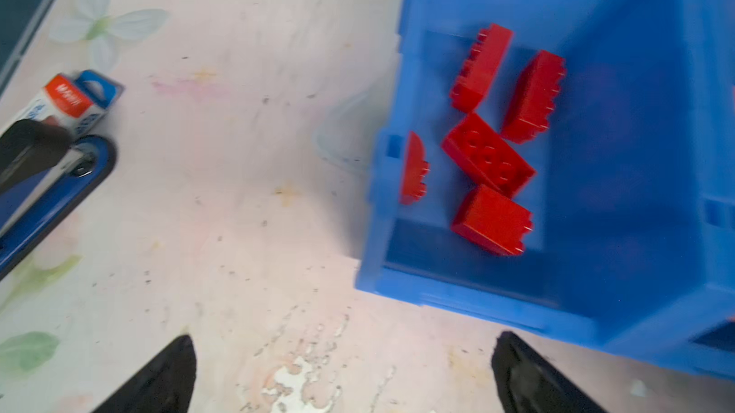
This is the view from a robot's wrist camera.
<question>How far are the gripper fingertips from the dark blue stapler @ 38,171? Answer in a sentence.</question>
<answer>The distance separating the dark blue stapler @ 38,171 from the fingertips is 10.3 in.</answer>
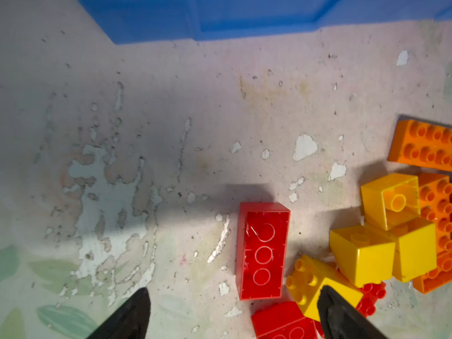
<question>How far are the gripper fingertips from the orange brick @ 431,146? Answer in a sentence.</question>
<answer>The distance separating the orange brick @ 431,146 from the fingertips is 7.3 in.</answer>
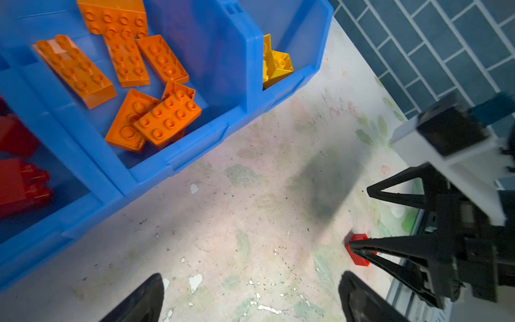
<question>How far are the gripper fingertips from the orange brick @ 61,54? Answer in a sentence.</question>
<answer>The distance separating the orange brick @ 61,54 from the fingertips is 10.3 in.</answer>
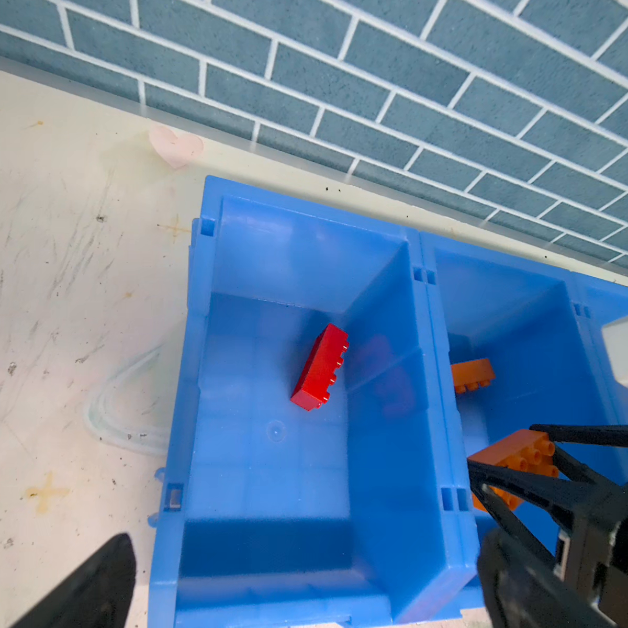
<question>How far are the gripper fingertips from the orange brick @ 523,452? Answer in a sentence.</question>
<answer>The distance separating the orange brick @ 523,452 from the fingertips is 7.3 in.</answer>
